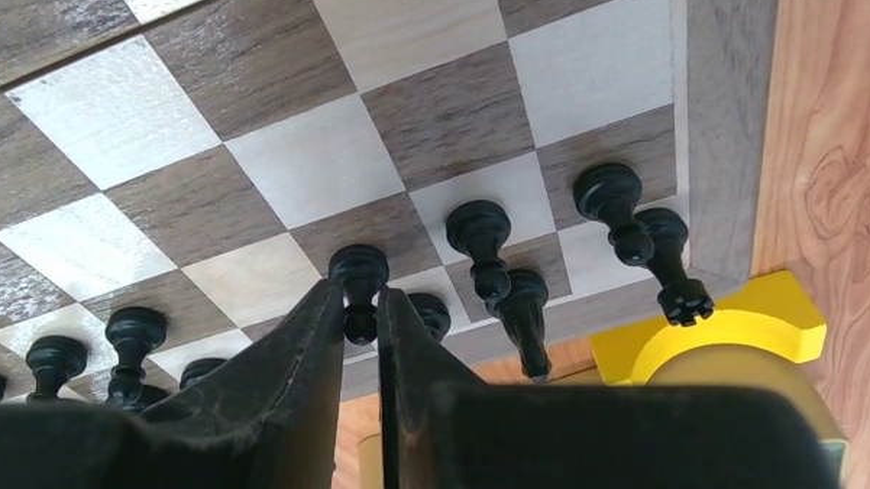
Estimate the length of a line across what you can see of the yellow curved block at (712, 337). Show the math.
Real size ≈ 7.6 cm
Edge pixels: (597, 369), (817, 310)
Size in the image = √((817 - 597)² + (369 - 310)²) = 228 px
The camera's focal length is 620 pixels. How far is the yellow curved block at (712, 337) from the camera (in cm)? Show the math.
Depth = focal length · real size / size in the image = 620 · 7.6 / 228 = 20.7 cm
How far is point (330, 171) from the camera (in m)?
0.14
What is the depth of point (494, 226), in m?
0.15
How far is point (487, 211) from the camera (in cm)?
14.8
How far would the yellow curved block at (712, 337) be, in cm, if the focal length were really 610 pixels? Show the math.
Depth = focal length · real size / size in the image = 610 · 7.6 / 228 = 20.3 cm
